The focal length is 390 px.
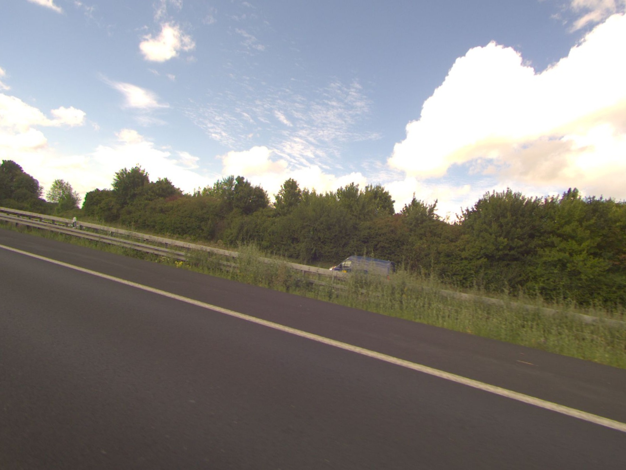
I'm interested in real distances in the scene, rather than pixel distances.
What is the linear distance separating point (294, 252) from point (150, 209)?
2548 cm

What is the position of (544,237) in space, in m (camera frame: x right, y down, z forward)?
(23.09, 0.20, 37.11)

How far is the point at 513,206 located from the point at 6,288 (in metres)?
41.9

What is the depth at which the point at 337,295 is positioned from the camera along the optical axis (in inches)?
472

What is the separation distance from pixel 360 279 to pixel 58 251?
10.7 metres

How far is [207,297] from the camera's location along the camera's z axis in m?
8.73

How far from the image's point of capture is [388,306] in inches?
410

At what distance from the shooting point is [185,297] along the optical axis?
27.6ft

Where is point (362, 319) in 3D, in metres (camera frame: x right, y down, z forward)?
(1.10, 1.77, 8.37)

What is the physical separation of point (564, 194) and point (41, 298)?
163 feet

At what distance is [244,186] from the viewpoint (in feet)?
180

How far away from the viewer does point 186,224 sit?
54669 millimetres

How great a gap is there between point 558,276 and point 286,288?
3318 centimetres

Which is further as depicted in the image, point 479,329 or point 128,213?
point 128,213

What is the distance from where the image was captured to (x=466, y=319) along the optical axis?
9393 mm

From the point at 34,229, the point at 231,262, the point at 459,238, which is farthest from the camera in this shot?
the point at 459,238

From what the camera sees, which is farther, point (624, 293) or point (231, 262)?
point (624, 293)

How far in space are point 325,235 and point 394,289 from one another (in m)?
35.4

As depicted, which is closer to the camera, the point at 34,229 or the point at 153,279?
the point at 153,279

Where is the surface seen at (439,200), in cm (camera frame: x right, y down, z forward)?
(1458, -385, 4383)

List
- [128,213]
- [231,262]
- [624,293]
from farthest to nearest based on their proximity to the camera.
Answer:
[128,213]
[624,293]
[231,262]

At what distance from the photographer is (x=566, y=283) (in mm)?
34280

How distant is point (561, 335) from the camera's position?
8763mm
